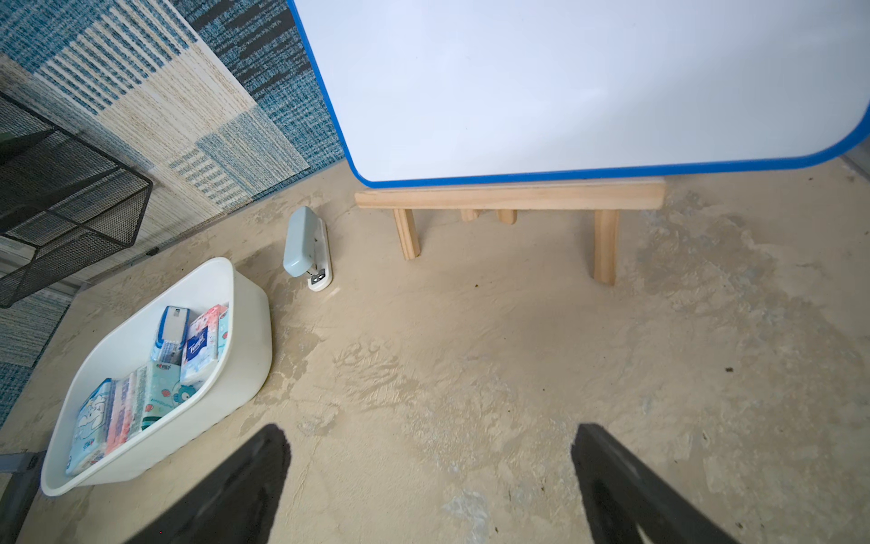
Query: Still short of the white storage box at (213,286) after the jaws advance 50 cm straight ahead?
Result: Nope.
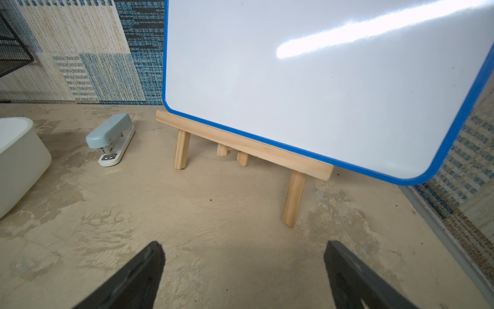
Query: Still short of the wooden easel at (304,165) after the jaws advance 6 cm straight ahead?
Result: Yep.
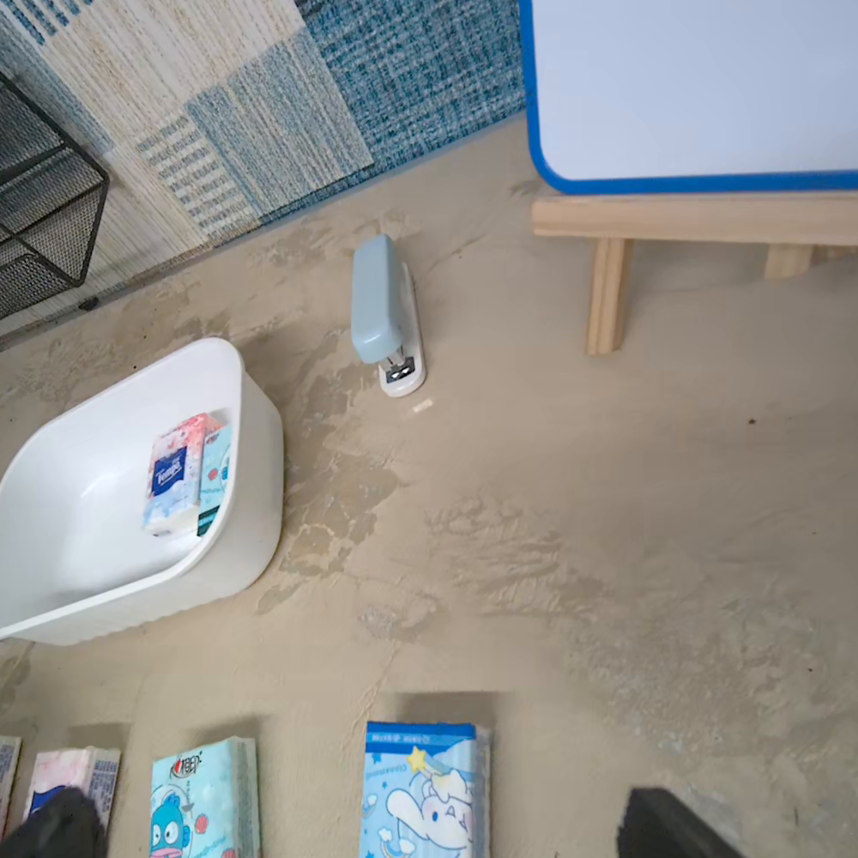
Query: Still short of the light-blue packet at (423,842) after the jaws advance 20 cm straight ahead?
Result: Nope.
